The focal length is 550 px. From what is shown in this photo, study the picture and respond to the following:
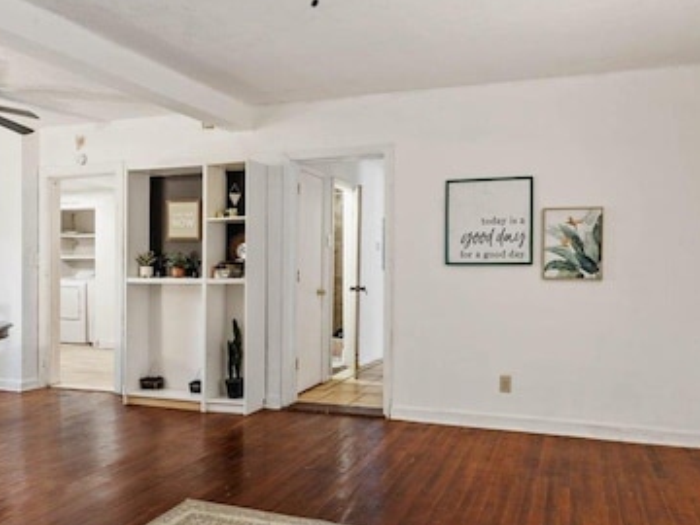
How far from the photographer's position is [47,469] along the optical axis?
3329mm

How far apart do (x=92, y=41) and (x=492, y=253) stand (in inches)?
113

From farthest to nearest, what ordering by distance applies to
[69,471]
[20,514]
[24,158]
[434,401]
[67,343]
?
[67,343]
[24,158]
[434,401]
[69,471]
[20,514]

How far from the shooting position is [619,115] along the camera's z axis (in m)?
3.59

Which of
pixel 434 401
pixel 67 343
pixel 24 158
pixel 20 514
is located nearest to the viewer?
pixel 20 514

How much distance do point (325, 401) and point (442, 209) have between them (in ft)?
6.32

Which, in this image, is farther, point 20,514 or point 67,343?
point 67,343

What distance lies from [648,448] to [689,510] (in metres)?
0.95

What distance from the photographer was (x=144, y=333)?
5096 millimetres

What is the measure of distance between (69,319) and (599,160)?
7378 millimetres

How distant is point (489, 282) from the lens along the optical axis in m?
3.96

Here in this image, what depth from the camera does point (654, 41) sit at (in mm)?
3075

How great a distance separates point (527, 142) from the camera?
3.85 metres

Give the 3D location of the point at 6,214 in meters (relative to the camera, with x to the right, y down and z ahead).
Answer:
(-3.21, -0.46, 5.54)

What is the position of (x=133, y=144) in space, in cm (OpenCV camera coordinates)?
(-193, -107, 518)

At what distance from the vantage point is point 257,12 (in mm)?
2918

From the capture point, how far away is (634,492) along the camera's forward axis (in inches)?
108

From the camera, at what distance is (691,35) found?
2.97 metres

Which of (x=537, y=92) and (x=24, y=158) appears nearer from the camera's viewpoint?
(x=537, y=92)

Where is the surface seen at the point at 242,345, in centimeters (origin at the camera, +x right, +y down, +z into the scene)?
(-89, 69, 479)

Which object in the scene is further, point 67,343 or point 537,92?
point 67,343

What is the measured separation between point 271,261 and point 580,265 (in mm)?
2432

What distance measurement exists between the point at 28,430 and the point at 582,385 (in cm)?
388
